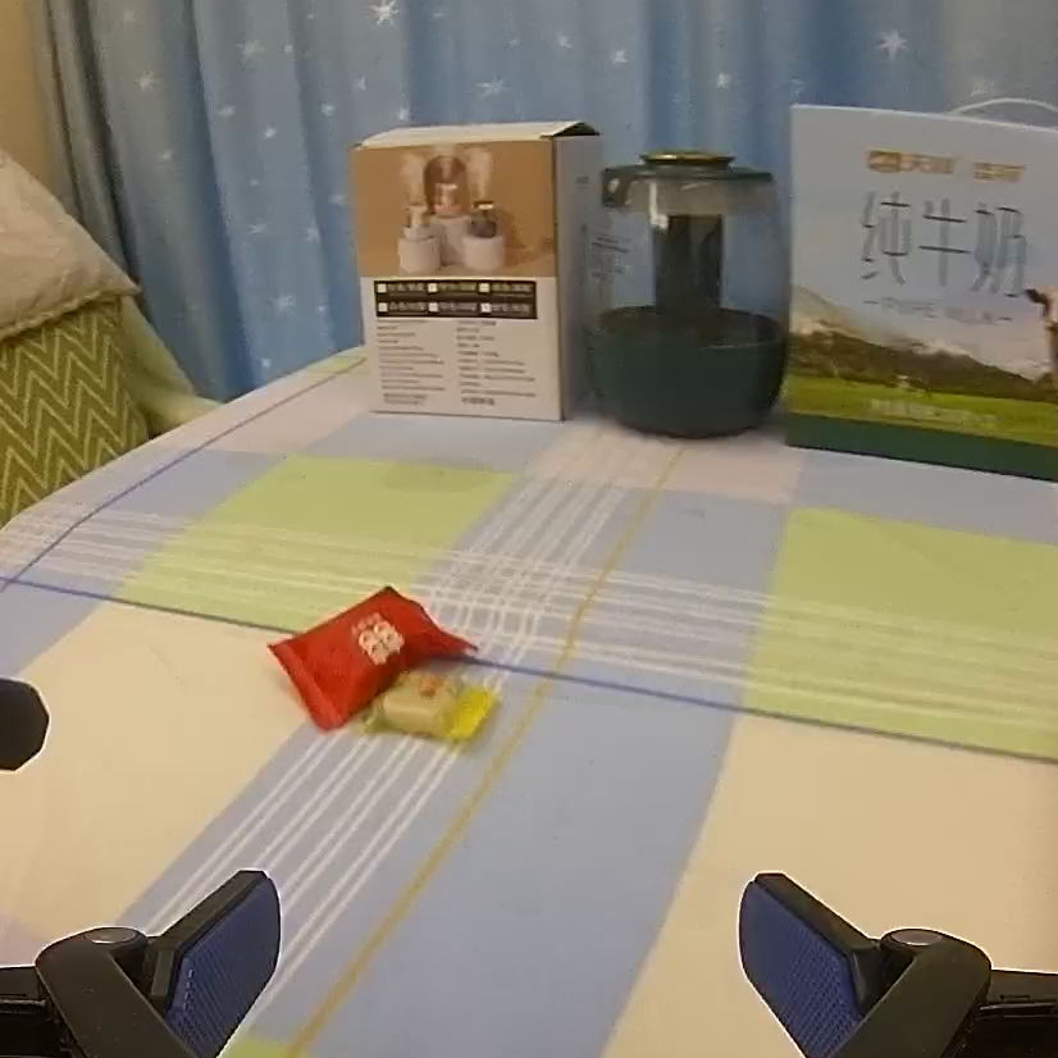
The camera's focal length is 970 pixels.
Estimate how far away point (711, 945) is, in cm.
24.6
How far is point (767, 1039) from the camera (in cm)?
21.8
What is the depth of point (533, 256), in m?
0.54
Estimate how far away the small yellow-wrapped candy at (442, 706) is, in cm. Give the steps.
Actual size ~ 4.0 cm
Endpoints: (379, 697), (493, 715)
Size in pixels = sqrt((493 - 379)**2 + (715 - 697)**2) = 115 px
Distance = focal length * actual size / size in pixels = 970 * 4.0 / 115 = 33.7 cm
